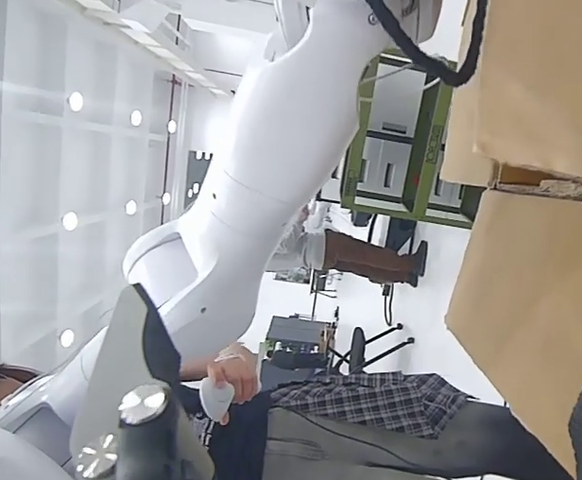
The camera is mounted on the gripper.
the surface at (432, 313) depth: 2.9 meters
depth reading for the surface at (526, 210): 0.3 meters
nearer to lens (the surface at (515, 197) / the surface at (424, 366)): The surface at (515, 197)
